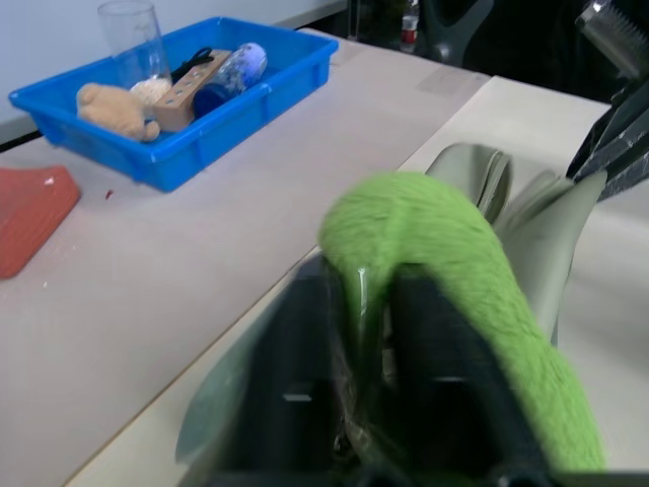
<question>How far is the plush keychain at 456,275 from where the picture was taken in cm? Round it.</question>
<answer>9</answer>
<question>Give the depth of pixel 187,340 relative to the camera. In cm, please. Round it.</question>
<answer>30</answer>
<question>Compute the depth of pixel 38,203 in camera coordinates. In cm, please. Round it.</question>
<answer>36</answer>
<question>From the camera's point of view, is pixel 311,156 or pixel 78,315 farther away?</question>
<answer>pixel 311,156</answer>
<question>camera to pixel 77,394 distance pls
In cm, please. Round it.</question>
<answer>27</answer>
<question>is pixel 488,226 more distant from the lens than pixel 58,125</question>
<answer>No</answer>
